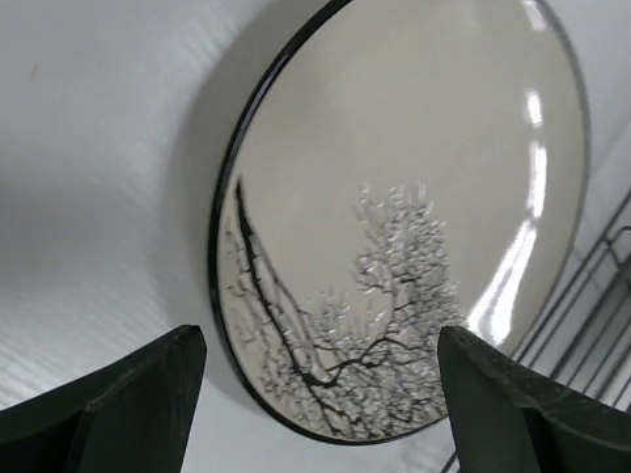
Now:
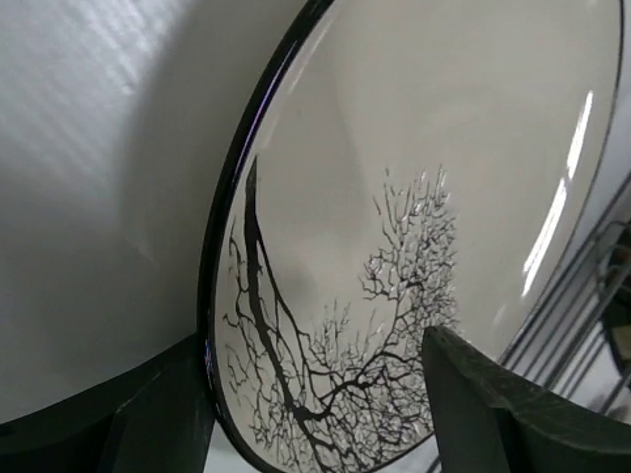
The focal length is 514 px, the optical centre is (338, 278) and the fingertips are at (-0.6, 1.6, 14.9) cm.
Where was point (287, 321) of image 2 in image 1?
[286, 300]
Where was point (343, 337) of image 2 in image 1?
[343, 320]
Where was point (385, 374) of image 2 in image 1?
[390, 357]
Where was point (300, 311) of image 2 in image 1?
[298, 293]
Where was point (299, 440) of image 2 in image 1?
[308, 401]
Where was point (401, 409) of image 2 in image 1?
[411, 392]
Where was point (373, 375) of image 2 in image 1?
[378, 357]
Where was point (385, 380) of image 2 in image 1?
[391, 363]
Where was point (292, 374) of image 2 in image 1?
[296, 344]
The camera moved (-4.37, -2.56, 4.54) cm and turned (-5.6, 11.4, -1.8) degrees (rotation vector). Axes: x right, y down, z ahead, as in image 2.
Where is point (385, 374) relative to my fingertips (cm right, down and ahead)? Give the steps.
Same point in image 1: (390, 357)
Lens distortion: small
With the camera's turn undone = (390, 357) rotated by (5.6, -11.4, 1.8) degrees = (286, 306)
Disparity in x = 286 - 385 = -99 px
Pixels from centre = 286 - 338 = -52 px
Depth = (focal length · move right - pixels from centre · move ahead) / disparity = (514 · (-4.37) - (-52) · 4.54) / (-99) = (-2246.18 - (-236.08)) / (-99) = -2010.1 / (-99) = 20.3 cm
Right of the camera = (x - centre x) · depth / focal length = (385 - 338) · 20.3 / 514 = 1.9 cm
Down from the camera = (y - centre y) · depth / focal length = (374 - 278) · 20.3 / 514 = 3.8 cm
From the fingertips = (right, down, depth) - fingertips = (1.9, 3.8, 20.3) - (-0.6, 1.6, 14.9) = (2.5, 2.2, 5.4) cm
Is that point where the fingertips would close? no
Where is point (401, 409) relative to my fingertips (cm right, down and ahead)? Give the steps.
Same point in image 1: (411, 392)
Lens distortion: small
With the camera's turn undone = (411, 392) rotated by (5.6, -11.4, 1.8) degrees = (305, 340)
Disparity in x = 305 - 401 = -96 px
Pixels from centre = 305 - 338 = -33 px
Depth = (focal length · move right - pixels from centre · move ahead) / disparity = (514 · (-4.37) - (-33) · 4.54) / (-96) = (-2246.18 - (-149.82)) / (-96) = -2096.36 / (-96) = 21.8 cm
Right of the camera = (x - centre x) · depth / focal length = (401 - 338) · 21.8 / 514 = 2.7 cm
Down from the camera = (y - centre y) · depth / focal length = (409 - 278) · 21.8 / 514 = 5.6 cm
From the fingertips = (right, down, depth) - fingertips = (2.7, 5.6, 21.8) - (-0.6, 1.6, 14.9) = (3.3, 4.0, 6.9) cm
Is that point where the fingertips would close? no
